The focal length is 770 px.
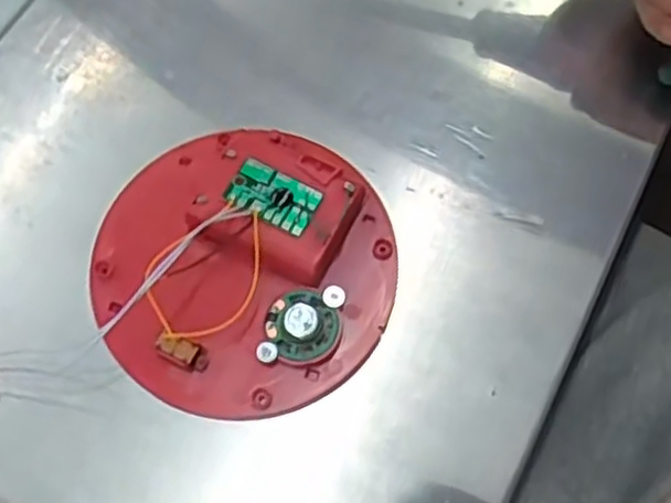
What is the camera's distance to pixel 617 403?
1.469 ft

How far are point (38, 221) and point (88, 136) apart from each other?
45 millimetres

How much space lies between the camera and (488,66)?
361 millimetres

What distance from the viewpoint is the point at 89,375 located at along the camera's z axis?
1.091 feet

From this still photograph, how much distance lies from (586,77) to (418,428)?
0.624 ft

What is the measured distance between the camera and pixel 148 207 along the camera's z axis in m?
0.327

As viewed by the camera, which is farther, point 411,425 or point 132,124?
point 132,124

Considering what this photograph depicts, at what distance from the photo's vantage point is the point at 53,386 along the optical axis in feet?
1.070

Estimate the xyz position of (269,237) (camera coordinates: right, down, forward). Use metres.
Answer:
(-0.026, -0.005, 0.306)

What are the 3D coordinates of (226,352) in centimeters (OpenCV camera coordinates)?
(-4.3, 4.0, 30.7)

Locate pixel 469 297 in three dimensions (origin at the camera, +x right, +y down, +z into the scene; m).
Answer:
(0.055, 0.019, 0.314)

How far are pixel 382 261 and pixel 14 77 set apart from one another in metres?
0.193

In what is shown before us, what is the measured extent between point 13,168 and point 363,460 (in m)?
0.198

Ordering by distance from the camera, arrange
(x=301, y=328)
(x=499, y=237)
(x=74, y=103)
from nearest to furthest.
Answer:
(x=301, y=328) → (x=499, y=237) → (x=74, y=103)

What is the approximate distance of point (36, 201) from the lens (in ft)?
1.105

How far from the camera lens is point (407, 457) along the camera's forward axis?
29.5 centimetres

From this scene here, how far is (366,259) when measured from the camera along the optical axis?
1.047 ft

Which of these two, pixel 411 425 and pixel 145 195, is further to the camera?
pixel 145 195

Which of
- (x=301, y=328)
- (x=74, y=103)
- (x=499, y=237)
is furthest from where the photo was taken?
(x=74, y=103)

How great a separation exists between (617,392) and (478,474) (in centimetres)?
19.3

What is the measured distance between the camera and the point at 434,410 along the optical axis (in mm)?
301

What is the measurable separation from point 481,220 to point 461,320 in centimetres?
4.7
